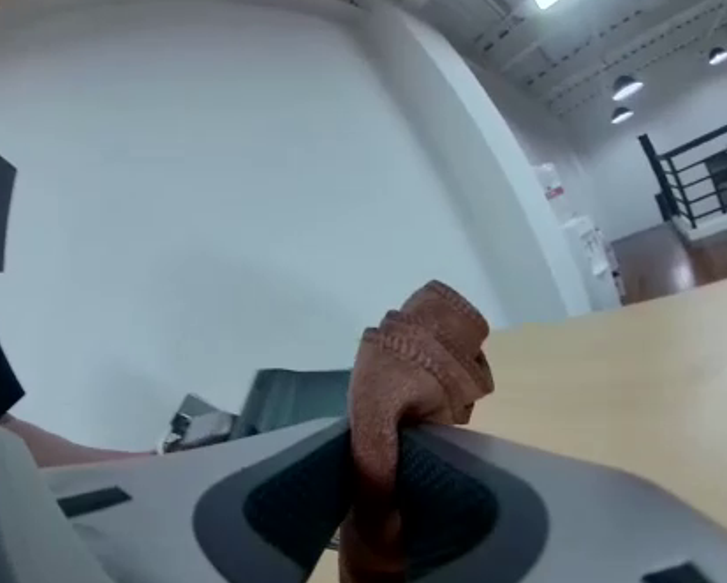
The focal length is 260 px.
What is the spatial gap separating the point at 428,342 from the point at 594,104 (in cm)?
549.0

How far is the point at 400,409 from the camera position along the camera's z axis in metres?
0.093

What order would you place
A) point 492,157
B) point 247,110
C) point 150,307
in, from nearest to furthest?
point 150,307 < point 247,110 < point 492,157

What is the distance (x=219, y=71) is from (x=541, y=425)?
133.3 centimetres

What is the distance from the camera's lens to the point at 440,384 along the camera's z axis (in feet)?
0.321

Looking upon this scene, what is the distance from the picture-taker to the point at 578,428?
0.314 meters

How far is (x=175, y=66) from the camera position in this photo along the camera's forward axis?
62.4 centimetres

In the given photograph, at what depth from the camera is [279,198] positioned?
733 millimetres

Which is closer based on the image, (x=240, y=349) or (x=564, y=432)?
(x=564, y=432)

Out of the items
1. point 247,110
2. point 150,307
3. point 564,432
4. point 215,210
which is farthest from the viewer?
point 247,110

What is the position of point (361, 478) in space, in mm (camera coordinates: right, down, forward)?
(-2, 73, 92)

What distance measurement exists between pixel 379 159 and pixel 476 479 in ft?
3.687

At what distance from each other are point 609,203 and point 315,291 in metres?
5.177

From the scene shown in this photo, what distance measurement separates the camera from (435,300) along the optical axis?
0.105 metres

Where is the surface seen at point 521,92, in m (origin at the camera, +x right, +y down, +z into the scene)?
(2.411, -3.081, 3.098)

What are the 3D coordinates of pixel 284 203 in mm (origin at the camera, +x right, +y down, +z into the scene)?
(-232, -254, 738)

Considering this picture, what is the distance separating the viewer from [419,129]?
4.137 ft

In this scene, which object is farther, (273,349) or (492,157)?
(492,157)

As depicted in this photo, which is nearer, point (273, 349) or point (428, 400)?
point (428, 400)

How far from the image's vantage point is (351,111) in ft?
3.302

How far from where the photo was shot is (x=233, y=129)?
2.299 feet

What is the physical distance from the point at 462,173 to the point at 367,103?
0.581 m

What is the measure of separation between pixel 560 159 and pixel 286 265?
4733mm
